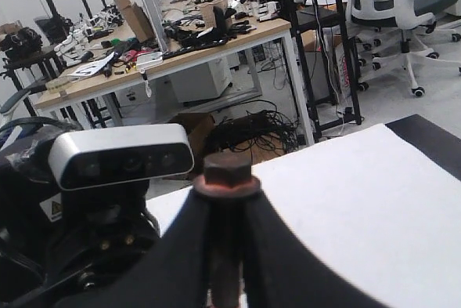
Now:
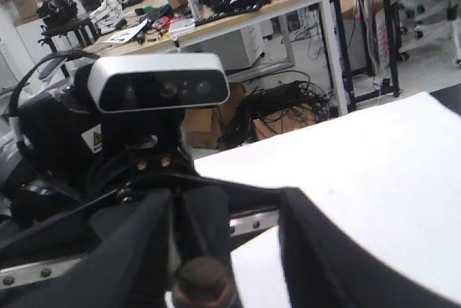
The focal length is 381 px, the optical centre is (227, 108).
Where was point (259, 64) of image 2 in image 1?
[227, 94]
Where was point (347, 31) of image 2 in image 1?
[310, 63]
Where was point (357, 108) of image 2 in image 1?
[322, 136]
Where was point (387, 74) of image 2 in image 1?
[349, 103]
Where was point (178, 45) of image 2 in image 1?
[145, 78]
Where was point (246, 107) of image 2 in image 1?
[215, 137]
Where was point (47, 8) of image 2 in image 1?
[10, 41]
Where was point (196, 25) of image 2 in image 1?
[164, 58]
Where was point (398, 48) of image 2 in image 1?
[358, 78]
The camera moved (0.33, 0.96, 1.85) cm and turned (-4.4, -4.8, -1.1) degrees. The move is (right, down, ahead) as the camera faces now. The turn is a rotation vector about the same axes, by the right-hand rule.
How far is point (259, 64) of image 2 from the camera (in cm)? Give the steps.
Same point in image 1: (227, 94)
Lens distortion: small
Corrected for the turn = (227, 94) rotated by (4.4, 4.8, 1.1) degrees = (260, 65)
Shift in x = 260 - 259 = 1 px, too small to triangulate
Estimated depth ≈ 323.0 cm
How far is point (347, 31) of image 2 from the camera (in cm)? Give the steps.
Same point in image 1: (310, 63)
Lens distortion: small
Corrected for the turn = (310, 63) rotated by (4.4, 4.8, 1.1) degrees = (347, 34)
Shift in y = 34 - 31 = 3 px, too small to triangulate
Estimated depth ≈ 238.2 cm
